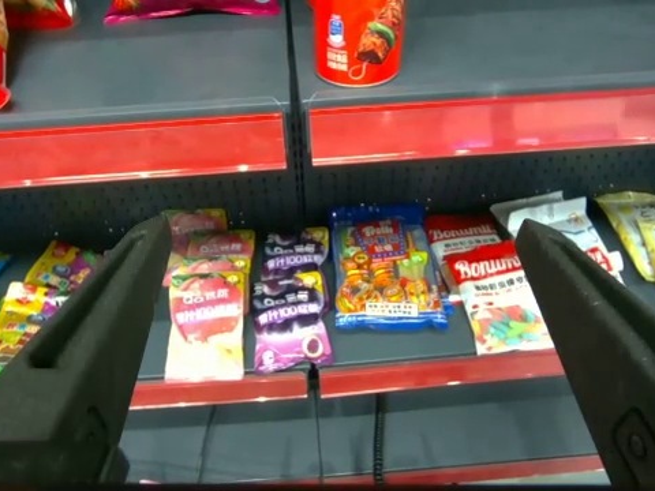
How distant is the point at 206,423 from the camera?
0.947 meters

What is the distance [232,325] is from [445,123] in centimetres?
43.8

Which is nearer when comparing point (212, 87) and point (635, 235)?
point (212, 87)

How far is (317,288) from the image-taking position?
685 millimetres

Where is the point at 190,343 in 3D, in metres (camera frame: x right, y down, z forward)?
(-0.195, 0.141, 0.625)

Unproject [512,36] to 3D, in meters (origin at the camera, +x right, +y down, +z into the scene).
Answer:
(0.152, -0.172, 0.368)

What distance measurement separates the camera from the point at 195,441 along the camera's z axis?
924mm

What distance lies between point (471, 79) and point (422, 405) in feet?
2.689

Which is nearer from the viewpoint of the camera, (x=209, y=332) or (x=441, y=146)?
(x=441, y=146)

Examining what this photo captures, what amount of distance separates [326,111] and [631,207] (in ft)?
2.405

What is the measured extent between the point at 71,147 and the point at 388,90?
0.742 feet

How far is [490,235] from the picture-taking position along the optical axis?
2.442ft

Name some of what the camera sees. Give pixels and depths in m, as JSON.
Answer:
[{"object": "red can", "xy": [358, 38], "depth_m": 0.302}]

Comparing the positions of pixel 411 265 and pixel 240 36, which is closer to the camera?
pixel 240 36

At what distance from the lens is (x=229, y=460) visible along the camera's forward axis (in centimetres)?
90.6

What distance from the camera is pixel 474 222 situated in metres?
0.780

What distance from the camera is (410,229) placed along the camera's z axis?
738mm

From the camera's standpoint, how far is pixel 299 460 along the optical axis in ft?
2.984
